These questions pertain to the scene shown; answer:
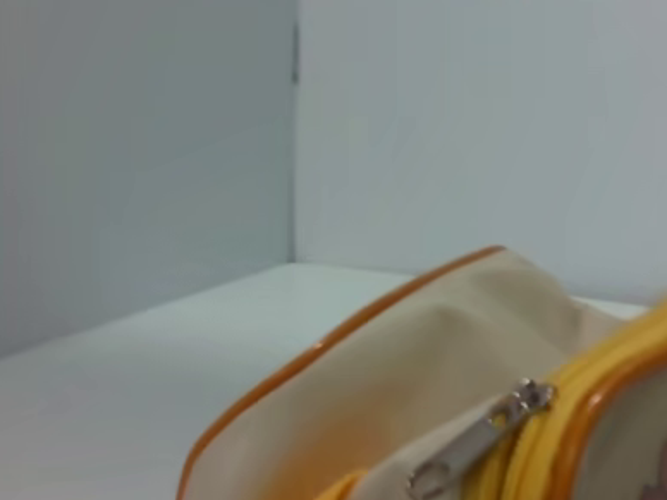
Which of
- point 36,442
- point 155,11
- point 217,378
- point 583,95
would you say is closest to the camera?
point 36,442

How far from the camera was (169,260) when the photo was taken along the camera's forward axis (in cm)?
76.8

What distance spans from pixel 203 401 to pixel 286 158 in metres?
0.366

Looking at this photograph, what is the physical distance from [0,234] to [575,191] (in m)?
0.451

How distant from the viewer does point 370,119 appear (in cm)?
89.2

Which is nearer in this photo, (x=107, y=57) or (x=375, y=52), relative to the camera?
(x=107, y=57)

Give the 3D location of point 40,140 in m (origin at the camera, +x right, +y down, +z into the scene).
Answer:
(-0.178, -0.067, 0.625)

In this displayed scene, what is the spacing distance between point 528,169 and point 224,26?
10.52 inches

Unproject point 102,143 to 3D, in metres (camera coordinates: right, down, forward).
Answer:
(-0.152, -0.070, 0.679)

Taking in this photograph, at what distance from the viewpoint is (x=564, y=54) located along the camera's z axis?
82.4cm

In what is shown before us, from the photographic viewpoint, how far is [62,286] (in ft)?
2.178

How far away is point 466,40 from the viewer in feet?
2.787

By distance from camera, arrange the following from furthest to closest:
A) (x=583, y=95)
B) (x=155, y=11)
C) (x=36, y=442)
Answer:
(x=583, y=95) > (x=155, y=11) > (x=36, y=442)

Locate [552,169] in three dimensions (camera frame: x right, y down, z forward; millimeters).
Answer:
(172, -64, 843)

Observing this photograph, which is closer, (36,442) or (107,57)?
(36,442)

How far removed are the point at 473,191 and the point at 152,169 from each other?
279 mm

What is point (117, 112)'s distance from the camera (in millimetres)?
689

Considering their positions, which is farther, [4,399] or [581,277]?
[581,277]

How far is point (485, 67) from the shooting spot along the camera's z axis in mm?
848

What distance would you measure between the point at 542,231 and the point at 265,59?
262 millimetres

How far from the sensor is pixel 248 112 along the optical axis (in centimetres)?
83.9

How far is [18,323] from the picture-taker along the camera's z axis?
0.632 m

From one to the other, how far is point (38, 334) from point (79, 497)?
8.45 inches
